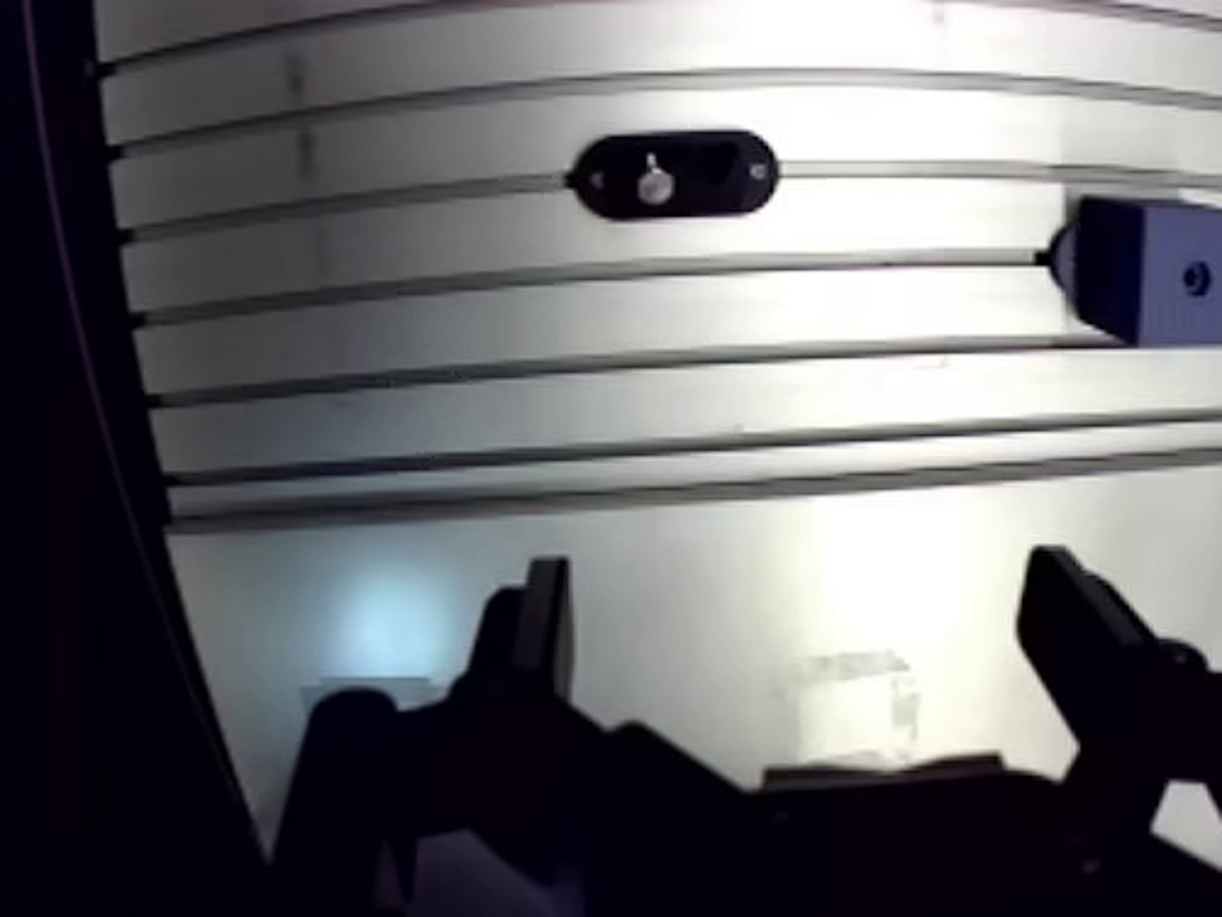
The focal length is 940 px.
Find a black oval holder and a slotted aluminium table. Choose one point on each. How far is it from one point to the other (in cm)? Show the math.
Black oval holder: pixel (671, 174), depth ≈ 45.9 cm
Slotted aluminium table: pixel (581, 391), depth ≈ 50.9 cm
Gap in the image plane ≈ 11.7 cm
Depth gap = 50.9 − 45.9 = 5.0 cm
Straight-line distance = √(gap in the image plane² + depth gap²) = √(11.7² + 5.0²) = 12.7 cm
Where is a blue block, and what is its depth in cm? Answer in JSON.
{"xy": [1159, 267], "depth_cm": 42.2}
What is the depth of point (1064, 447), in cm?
53.2
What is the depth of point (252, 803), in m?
0.587
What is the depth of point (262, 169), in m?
0.461
